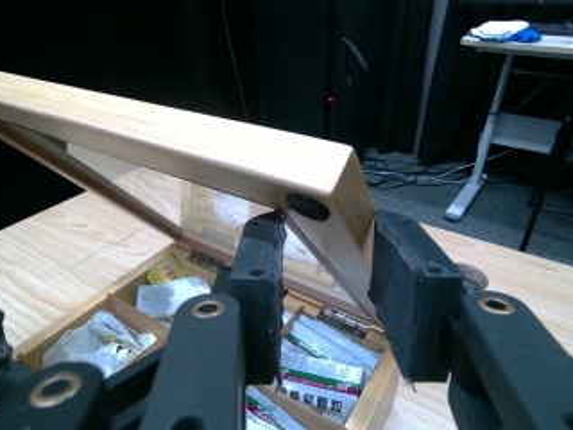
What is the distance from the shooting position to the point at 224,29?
58.80 inches

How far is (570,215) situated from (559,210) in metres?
0.10

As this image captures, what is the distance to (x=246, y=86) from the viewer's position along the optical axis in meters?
1.72

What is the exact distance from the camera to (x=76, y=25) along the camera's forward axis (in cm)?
102.7

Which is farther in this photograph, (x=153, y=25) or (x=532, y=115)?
(x=532, y=115)

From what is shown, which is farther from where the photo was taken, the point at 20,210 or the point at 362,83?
the point at 362,83

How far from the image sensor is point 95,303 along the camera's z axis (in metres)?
0.30

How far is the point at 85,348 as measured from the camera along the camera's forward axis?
28.4 cm

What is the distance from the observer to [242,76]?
167.5 cm

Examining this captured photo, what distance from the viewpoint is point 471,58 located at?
6.497 feet

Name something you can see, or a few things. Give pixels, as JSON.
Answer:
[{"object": "lid", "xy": [185, 153]}]

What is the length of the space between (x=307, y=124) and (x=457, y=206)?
82.8cm

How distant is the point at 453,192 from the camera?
200.8cm

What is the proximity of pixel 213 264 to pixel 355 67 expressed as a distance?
6.303 ft

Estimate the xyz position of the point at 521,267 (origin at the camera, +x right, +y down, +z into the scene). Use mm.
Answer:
(274, 61, 445)

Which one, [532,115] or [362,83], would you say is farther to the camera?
[362,83]

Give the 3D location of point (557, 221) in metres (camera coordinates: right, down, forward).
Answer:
(1.246, 0.029, 1.750)

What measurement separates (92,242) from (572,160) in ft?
4.95
